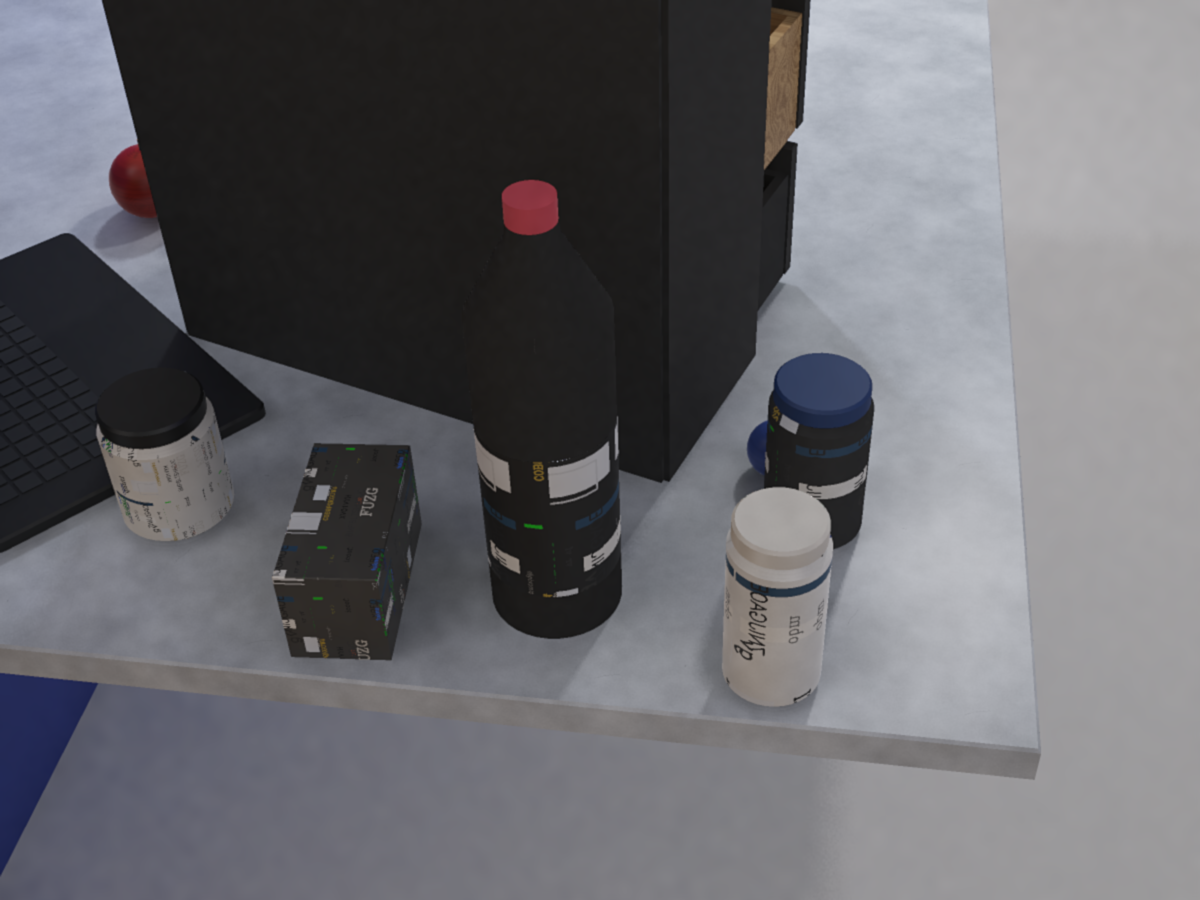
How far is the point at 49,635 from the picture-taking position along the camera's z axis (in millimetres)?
1037

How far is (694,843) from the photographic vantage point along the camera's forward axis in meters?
1.954

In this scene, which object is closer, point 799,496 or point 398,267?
point 799,496

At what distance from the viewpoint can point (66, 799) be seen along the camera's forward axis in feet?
6.671

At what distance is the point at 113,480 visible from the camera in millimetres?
1074

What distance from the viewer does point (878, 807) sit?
198.6cm

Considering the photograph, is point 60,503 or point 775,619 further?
point 60,503

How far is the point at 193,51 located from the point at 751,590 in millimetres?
541

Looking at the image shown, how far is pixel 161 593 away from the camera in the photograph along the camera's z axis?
41.86 inches

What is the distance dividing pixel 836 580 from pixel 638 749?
3.491 ft

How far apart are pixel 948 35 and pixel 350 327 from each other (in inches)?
31.20

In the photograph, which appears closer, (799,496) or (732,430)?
(799,496)

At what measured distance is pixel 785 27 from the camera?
3.744ft

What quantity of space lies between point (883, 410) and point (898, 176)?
1.105ft

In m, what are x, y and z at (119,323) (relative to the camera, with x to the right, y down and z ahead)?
(-0.393, -0.103, 1.277)

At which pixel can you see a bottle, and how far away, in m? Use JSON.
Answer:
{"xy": [545, 424], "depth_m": 0.900}

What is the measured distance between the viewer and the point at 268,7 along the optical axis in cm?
102.3

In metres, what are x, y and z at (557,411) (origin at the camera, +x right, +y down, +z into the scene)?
(-0.024, -0.022, 0.895)
